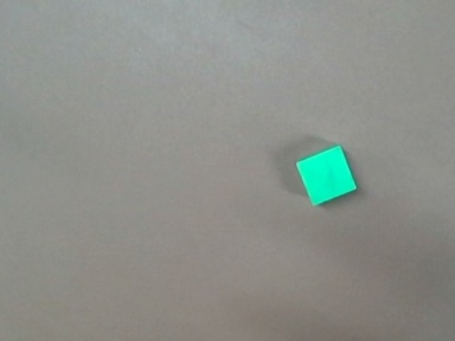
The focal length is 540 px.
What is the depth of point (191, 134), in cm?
42.1
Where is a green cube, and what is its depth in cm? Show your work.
Pixel: (327, 176)
Opposite edges: (304, 184), (348, 166)
Apparent size = √((348 - 304)² + (184 - 166)²) = 48 px
Actual size ≈ 3.4 cm
Depth = focal length · actual size / apparent size = 540 · 3.4 / 48 = 38.2 cm
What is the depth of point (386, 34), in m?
0.396
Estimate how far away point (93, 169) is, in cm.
43.1
